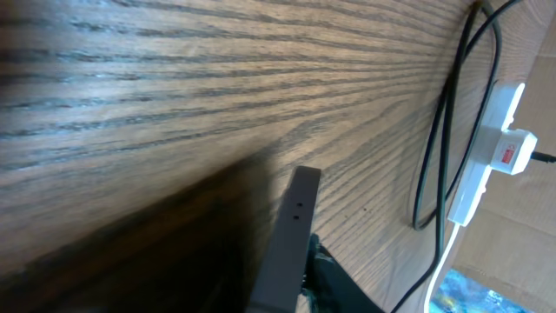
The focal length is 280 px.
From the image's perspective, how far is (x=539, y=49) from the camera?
1.970 feet

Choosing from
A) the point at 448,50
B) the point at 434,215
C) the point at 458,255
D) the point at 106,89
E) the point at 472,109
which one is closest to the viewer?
the point at 106,89

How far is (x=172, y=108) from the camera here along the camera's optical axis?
0.063 metres

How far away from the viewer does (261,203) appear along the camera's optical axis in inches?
3.83

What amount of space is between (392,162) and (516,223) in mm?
755

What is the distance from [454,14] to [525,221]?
0.753 meters

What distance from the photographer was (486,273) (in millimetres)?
771

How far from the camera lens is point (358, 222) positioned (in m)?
0.167

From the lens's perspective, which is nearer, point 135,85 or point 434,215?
point 135,85

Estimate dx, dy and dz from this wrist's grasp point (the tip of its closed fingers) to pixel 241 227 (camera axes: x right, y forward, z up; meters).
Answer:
(-0.011, -0.002, 0.010)

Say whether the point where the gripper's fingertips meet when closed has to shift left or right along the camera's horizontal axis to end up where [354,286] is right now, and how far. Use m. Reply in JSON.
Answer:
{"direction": "right", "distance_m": 0.018}

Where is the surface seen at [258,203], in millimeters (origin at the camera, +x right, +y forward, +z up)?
(-7, 96, -16)

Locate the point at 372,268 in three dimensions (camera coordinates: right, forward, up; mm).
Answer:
(74, 222, -88)

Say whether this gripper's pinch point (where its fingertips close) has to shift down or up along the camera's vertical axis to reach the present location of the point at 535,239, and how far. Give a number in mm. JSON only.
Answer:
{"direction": "down", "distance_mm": 167}

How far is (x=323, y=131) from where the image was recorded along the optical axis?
110mm

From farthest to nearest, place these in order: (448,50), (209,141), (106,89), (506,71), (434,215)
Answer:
1. (506,71)
2. (434,215)
3. (448,50)
4. (209,141)
5. (106,89)

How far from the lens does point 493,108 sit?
34.9cm

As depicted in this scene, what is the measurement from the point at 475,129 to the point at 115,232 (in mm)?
397

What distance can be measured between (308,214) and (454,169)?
323 millimetres

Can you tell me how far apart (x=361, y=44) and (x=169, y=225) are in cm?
9.3

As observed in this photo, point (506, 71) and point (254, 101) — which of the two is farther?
point (506, 71)

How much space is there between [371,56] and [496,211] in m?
0.813

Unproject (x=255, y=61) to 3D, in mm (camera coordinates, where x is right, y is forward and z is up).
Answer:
(-6, 76, 26)

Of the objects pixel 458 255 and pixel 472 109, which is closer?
pixel 472 109

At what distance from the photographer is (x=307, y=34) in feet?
0.283

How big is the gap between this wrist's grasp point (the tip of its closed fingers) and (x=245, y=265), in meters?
0.014

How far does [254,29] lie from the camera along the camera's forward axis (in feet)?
0.237
